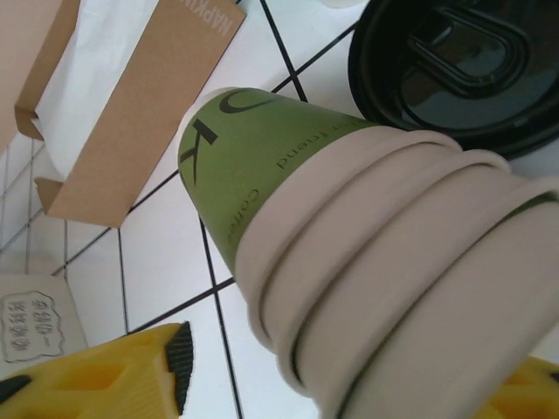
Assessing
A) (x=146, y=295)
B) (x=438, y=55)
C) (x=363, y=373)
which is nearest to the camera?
(x=363, y=373)

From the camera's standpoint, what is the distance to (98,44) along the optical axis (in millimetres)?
291

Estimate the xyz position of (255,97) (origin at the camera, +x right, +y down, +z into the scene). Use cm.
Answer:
(-1.0, -4.7, 14.0)

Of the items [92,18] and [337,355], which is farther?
[92,18]

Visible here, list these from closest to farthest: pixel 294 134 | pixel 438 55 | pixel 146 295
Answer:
1. pixel 294 134
2. pixel 438 55
3. pixel 146 295

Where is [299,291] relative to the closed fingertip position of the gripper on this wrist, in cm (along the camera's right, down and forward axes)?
(0.2, -1.7, -1.9)

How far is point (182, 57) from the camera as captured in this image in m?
0.243

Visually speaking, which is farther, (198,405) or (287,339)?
(198,405)

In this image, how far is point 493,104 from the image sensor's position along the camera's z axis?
0.451ft

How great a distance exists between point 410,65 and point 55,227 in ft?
1.289

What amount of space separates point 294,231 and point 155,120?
216 millimetres

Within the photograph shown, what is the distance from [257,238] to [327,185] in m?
0.023

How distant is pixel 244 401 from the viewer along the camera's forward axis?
7.26 inches

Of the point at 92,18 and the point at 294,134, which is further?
the point at 92,18

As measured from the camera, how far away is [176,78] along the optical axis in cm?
24.9

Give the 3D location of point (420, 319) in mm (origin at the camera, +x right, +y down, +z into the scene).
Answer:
(25, 19, 62)

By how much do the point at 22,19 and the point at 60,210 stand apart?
35.9cm

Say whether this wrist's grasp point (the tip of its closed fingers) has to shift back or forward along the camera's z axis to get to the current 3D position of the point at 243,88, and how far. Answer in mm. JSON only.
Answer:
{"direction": "forward", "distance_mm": 65}

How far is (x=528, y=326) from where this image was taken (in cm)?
5.3

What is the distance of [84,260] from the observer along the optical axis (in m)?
0.326

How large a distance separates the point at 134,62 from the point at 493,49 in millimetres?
205

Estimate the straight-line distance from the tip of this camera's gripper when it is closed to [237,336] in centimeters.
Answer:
11.2

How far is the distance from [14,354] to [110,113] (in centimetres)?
18.2

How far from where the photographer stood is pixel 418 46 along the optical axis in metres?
0.162

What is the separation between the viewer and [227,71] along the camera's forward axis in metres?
0.252

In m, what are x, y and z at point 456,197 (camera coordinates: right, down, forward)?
(0.036, -0.003, 0.069)

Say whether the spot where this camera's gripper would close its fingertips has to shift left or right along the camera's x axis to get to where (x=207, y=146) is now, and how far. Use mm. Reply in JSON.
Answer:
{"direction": "left", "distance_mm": 29}
